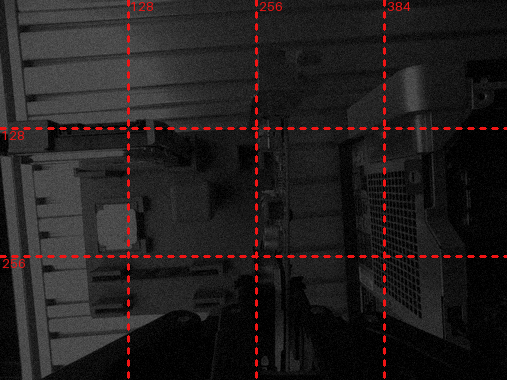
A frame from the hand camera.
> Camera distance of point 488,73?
19.8 cm
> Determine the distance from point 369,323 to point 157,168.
29.5 cm
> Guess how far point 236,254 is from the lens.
36.4 cm
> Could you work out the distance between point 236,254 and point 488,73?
27.9 cm
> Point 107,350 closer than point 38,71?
Yes
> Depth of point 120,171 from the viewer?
35.1 cm
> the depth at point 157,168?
34.9 cm
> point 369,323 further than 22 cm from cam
No
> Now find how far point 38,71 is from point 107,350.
39.8 cm
